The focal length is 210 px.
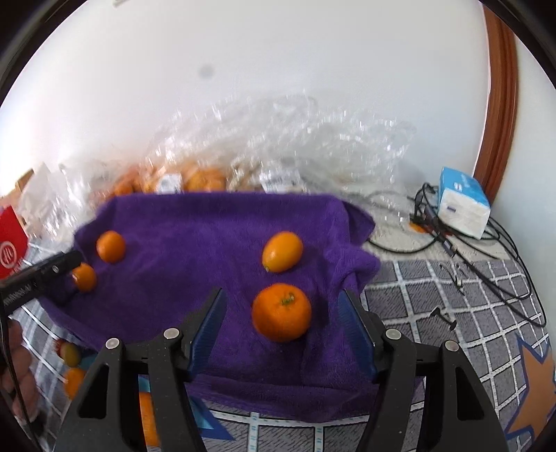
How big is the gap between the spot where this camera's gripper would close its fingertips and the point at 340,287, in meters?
0.049

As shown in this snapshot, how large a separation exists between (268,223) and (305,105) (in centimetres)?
20.6

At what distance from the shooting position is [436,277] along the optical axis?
17.8cm

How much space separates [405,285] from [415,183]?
0.941 feet

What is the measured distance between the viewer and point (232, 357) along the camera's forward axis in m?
0.133

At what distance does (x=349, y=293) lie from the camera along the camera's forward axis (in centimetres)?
9.9

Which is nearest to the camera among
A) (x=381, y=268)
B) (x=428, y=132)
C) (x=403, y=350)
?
(x=403, y=350)

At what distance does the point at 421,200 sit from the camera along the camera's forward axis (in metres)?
0.297

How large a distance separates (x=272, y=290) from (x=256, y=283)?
1.77 inches

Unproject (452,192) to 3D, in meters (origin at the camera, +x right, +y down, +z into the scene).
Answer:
(0.247, -0.063, 0.233)

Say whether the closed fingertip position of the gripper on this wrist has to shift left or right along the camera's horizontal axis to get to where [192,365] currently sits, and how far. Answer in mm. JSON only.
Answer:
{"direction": "left", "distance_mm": 32}

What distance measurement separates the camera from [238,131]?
0.311 metres

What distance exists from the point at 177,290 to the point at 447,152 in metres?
0.520

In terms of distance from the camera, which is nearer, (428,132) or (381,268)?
(381,268)

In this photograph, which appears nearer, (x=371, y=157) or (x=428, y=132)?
(x=371, y=157)

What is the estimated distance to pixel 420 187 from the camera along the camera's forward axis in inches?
13.77

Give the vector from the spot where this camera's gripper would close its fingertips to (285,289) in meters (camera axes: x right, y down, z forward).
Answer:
(0.001, 0.000, 0.013)

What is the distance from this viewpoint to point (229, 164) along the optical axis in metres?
0.320

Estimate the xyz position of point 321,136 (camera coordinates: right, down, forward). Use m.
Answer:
(0.056, -0.143, 0.280)

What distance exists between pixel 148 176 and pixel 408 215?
0.427 meters

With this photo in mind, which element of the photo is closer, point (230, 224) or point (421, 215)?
point (230, 224)

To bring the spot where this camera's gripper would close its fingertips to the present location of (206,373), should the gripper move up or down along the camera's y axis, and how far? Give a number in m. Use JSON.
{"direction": "down", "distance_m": 0.060}

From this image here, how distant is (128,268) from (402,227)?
342 mm

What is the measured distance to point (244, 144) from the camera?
12.42 inches

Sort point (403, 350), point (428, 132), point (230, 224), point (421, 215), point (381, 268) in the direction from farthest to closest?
1. point (428, 132)
2. point (421, 215)
3. point (230, 224)
4. point (381, 268)
5. point (403, 350)

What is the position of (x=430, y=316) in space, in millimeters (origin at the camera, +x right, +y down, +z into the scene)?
(132, 71, 148)

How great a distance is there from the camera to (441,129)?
30.0 cm
